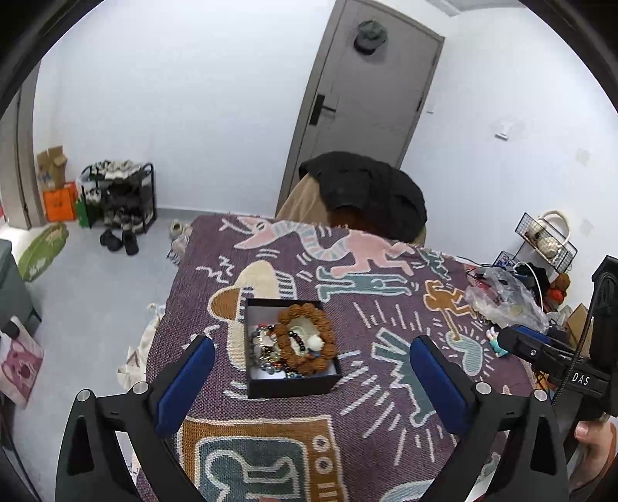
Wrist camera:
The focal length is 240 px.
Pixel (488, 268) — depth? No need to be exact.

about 0.54 metres

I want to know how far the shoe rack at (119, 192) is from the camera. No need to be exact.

about 1.26 metres

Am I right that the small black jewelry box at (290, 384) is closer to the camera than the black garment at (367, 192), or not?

yes

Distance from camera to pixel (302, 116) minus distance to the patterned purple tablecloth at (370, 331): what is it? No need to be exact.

about 1.01 metres

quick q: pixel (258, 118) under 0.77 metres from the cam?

no

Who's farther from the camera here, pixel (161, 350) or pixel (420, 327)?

pixel (420, 327)

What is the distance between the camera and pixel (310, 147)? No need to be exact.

about 1.56 metres

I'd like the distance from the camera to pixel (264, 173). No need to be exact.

about 1.64 metres

